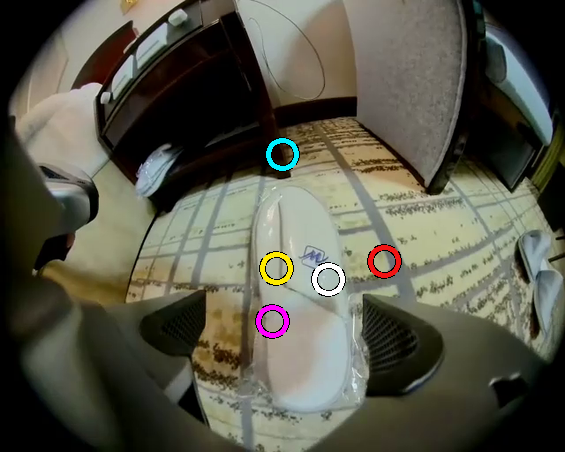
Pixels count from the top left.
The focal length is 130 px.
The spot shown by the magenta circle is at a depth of 12.8cm.
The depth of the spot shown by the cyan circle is 28.6cm.
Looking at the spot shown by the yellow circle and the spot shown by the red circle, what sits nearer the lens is the spot shown by the yellow circle.
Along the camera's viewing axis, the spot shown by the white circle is 13.3cm out.
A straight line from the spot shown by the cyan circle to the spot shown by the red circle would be 29.5cm long.
